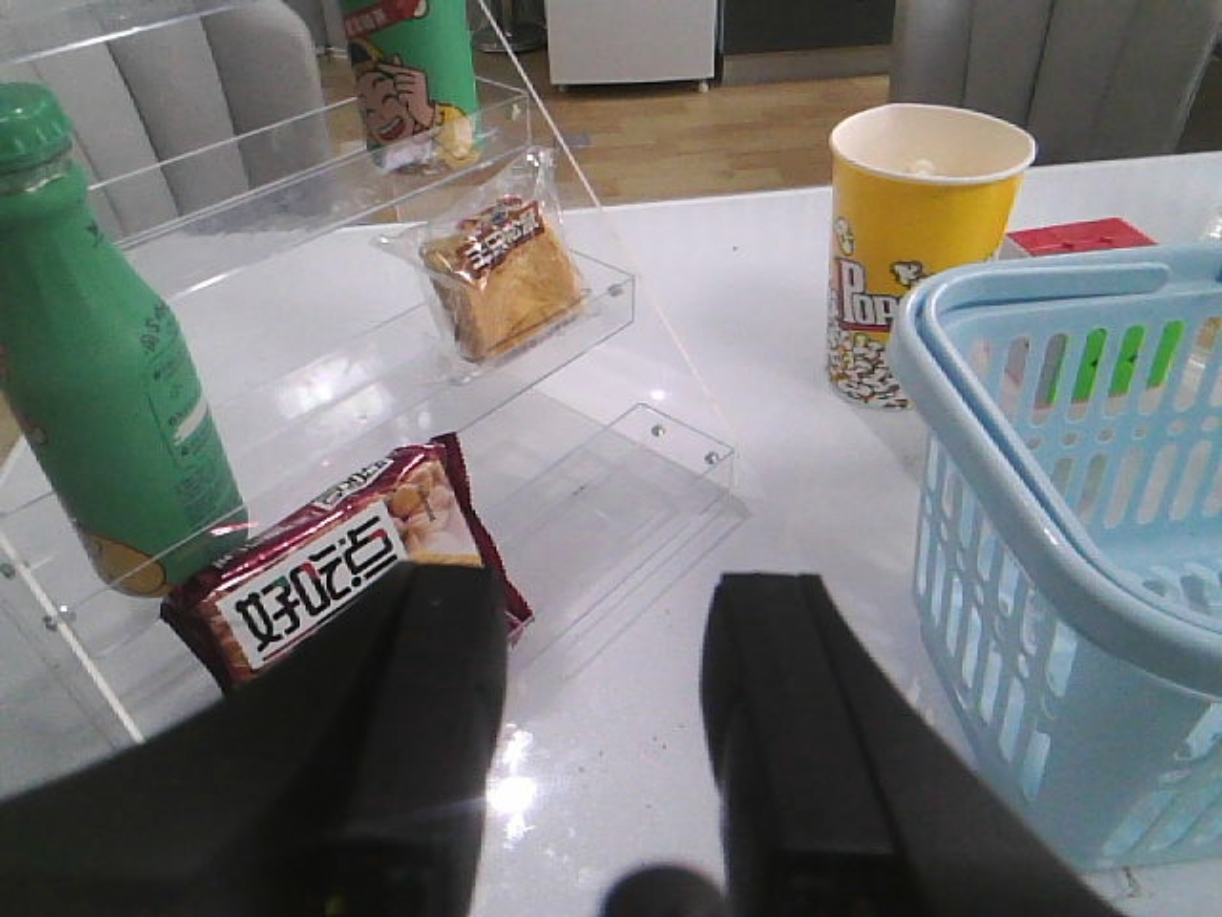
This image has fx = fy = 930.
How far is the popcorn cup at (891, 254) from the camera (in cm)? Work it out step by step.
Real span ≈ 20.0 cm
Endpoints: (839, 392), (947, 108)
Span in pixels = √((947 − 839)² + (392 − 108)²) = 304 px
Depth = focal length × real span ÷ span in pixels = 930 × 20.0 ÷ 304 = 61.2 cm
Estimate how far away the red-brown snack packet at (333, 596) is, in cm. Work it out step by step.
Real span ≈ 13.9 cm
Endpoints: (197, 655), (485, 532)
Span in pixels = √((485 − 197)² + (655 − 532)²) = 313 px
Depth = focal length × real span ÷ span in pixels = 930 × 13.9 ÷ 313 = 41.3 cm
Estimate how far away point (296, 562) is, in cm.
38.9
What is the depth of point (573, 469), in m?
0.618
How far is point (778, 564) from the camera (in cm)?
54.6
